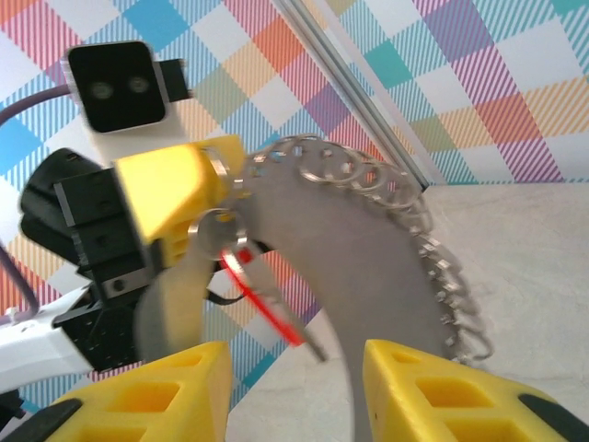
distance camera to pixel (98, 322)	0.262 metres
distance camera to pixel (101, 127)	0.180 metres
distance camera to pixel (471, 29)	0.540 metres
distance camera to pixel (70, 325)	0.270 metres
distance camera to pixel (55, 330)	0.271 metres
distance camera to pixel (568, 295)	0.444 metres
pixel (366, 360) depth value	0.088 metres
